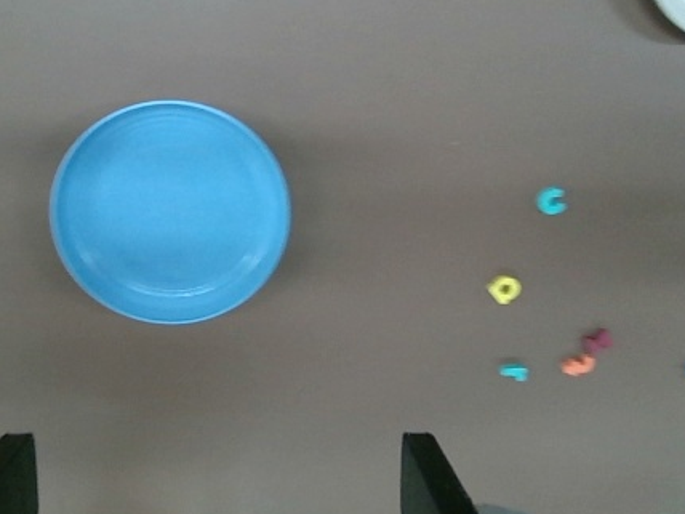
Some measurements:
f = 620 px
[request] fingertips to the blue plate at pixel (170, 200), full move in tool frame pls
(in centimeters) Leave out the unit. Use signs: + is right and up and forward.
[reply] (-6.7, 3.9, 37.9)
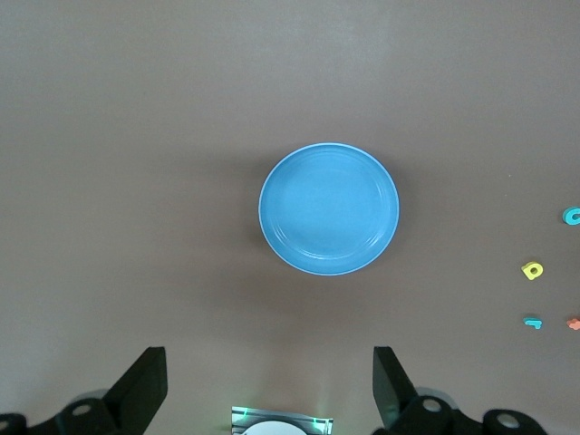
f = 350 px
[request] fingertips to the blue plate at pixel (329, 198), full move in tool frame pls
(in centimeters) Leave out the unit. Count right and up and forward as positive.
[reply] (6.3, 6.4, 35.2)
